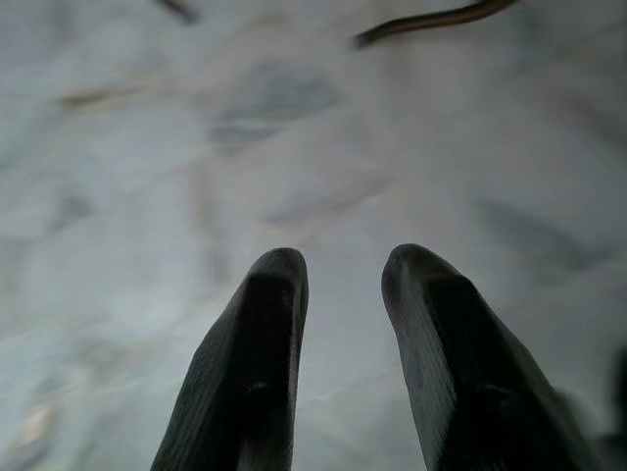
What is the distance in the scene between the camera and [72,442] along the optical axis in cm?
82.4

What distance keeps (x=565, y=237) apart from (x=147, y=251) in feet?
2.833

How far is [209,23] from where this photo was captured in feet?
2.875

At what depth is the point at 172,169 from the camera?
84.3 centimetres

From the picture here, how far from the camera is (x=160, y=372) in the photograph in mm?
799

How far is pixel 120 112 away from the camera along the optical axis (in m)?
0.887

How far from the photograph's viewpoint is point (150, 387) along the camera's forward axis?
801 millimetres

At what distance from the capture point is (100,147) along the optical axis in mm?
885

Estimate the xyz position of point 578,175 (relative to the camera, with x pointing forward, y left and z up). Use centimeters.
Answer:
(81.7, -53.9, 12.3)

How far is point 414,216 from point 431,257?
715 mm

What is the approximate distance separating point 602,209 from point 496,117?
0.288 m

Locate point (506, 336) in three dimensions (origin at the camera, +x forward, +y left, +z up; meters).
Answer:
(0.066, -0.031, -0.017)

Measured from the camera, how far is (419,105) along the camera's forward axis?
80.1cm

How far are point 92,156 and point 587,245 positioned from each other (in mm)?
1074
